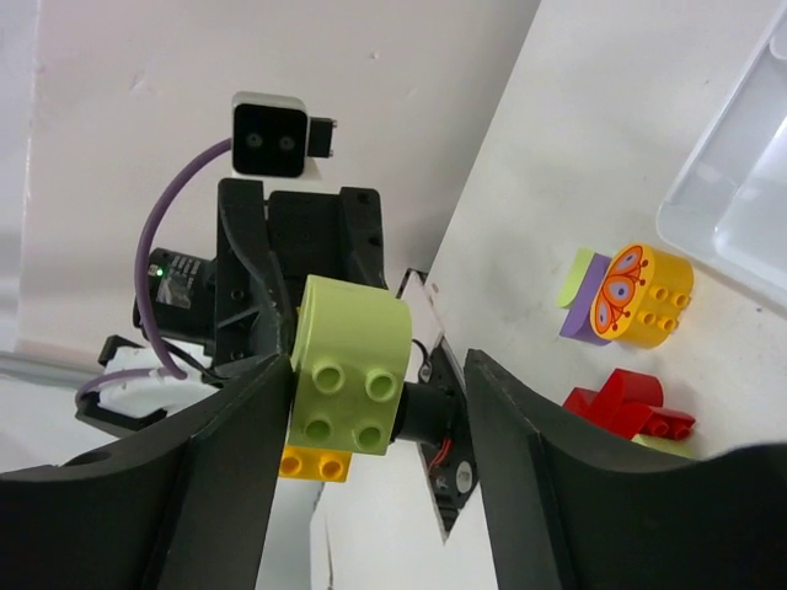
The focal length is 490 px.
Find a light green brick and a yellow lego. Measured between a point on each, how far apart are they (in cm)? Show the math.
Light green brick: at (351, 353), depth ≈ 14.4 cm
Yellow lego: at (641, 300), depth ≈ 28.2 cm
Offset across the image ≈ 15.7 cm
Depth offset = 28.2 - 14.4 = 13.8 cm
Distance = √(offset across the image² + depth offset²) = √(15.7² + 13.8²) = 20.9 cm
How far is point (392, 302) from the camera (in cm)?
15.4
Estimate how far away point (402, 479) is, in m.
0.630
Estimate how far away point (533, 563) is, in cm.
7.7
